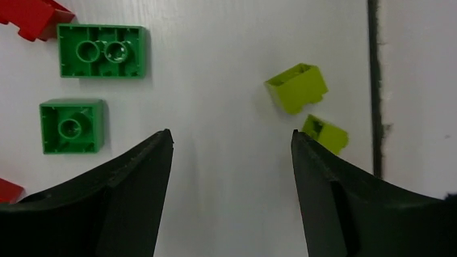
[request] Annotating this image, I draw a line starting at the gripper and ending at the red lego near (13, 1). Does it head left or right?
[reply] Left.
[request] Suppose the dark green lego near (94, 51) was the goal and the gripper had been traveling to the right as the camera sees it. Has it overshot or stopped short?
[reply] Overshot.
[request] If the photo were rotated 180 degrees, which side of the red lego near (13, 1) would the dark green lego near (94, 51) be on, right or left?
[reply] Left.
